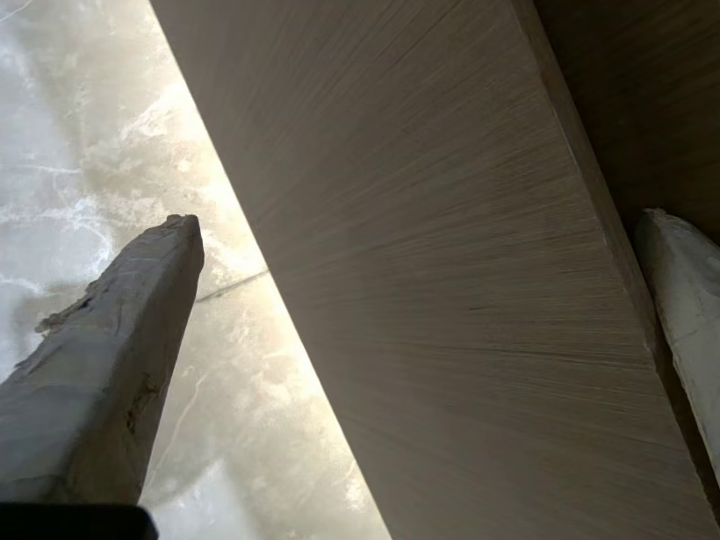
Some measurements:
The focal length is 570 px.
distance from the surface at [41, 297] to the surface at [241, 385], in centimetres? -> The Euclidean distance from the surface at [41, 297] to the surface at [241, 385] measures 18.1 cm.
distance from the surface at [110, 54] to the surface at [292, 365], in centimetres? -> The Euclidean distance from the surface at [110, 54] to the surface at [292, 365] measures 32.2 cm.
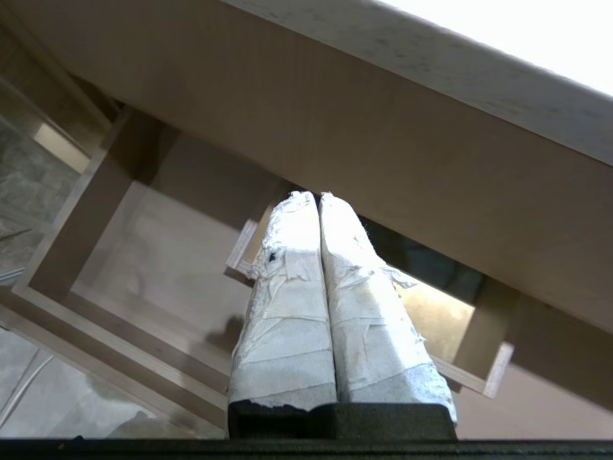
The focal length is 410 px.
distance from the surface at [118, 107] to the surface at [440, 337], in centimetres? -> The Euclidean distance from the surface at [118, 107] to the surface at [440, 337] measures 67.9 cm.
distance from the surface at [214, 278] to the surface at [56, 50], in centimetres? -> The Euclidean distance from the surface at [214, 278] to the surface at [56, 50] measures 41.2 cm.
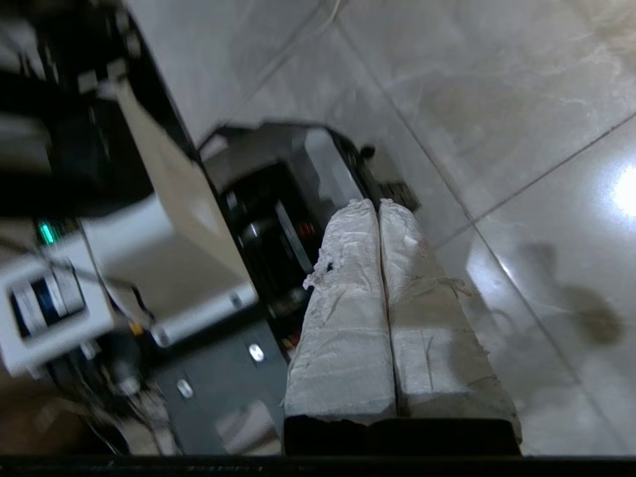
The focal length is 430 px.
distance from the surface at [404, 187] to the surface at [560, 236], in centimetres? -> The Euclidean distance from the surface at [404, 187] to the surface at [560, 236] measures 28.0 cm.
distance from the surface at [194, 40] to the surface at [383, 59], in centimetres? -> The Euclidean distance from the surface at [194, 40] to the surface at [383, 59] measures 58.4 cm.
